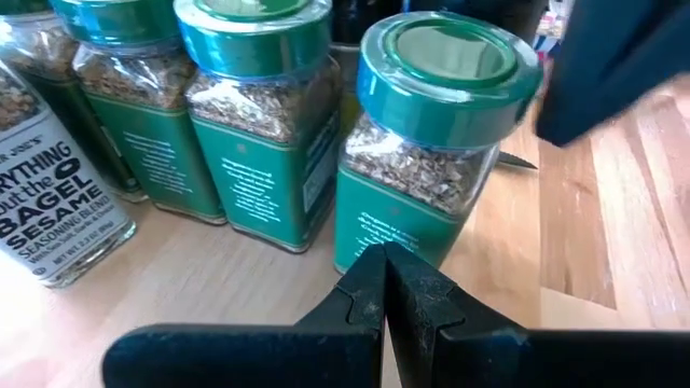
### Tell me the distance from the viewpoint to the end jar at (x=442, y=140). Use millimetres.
about 81 mm

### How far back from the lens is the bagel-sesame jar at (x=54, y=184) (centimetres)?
about 12.5 cm

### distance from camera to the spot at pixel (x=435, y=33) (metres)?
about 0.090 m

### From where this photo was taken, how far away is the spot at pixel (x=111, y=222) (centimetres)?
about 15.4 cm

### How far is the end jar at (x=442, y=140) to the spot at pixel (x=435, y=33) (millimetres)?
about 31 mm

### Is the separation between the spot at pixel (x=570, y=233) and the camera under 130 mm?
nope

